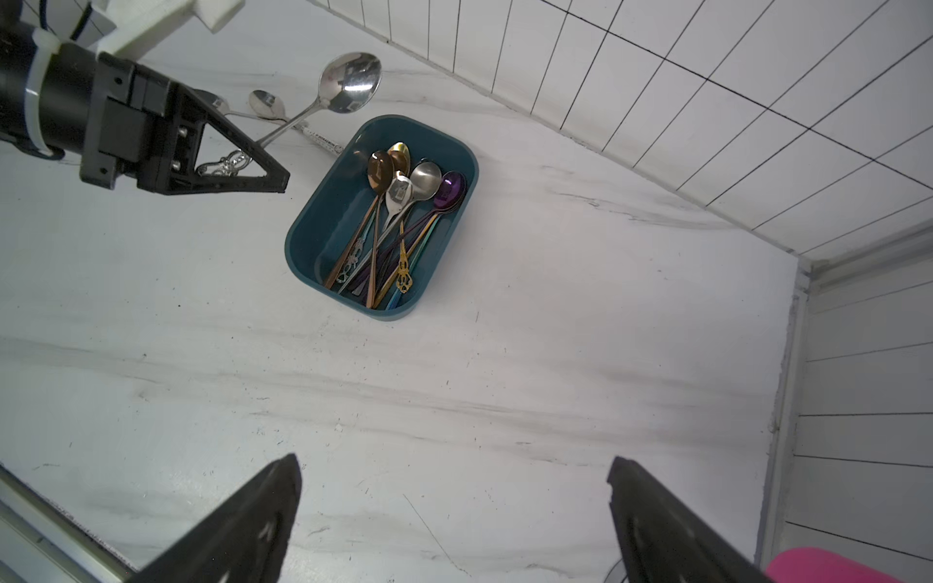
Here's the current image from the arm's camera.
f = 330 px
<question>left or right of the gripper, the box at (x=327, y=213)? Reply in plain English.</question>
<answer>The lateral correction needed for the box at (x=327, y=213) is to the left.</answer>
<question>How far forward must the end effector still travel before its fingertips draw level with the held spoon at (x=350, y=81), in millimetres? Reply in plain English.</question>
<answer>Ignoring sideways offset, the held spoon at (x=350, y=81) is ahead of the fingertips along the approach axis by 246 mm.</answer>
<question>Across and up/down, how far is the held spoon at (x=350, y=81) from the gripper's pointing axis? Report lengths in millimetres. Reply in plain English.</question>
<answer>To line the gripper up with the held spoon at (x=350, y=81) in its own frame, it should move 86 mm left and 112 mm up.</answer>
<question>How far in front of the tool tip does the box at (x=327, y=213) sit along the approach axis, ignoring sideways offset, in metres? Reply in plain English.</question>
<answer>Projected onto the approach axis, the distance from the fingertips to the box at (x=327, y=213) comes to 0.342 m.</answer>
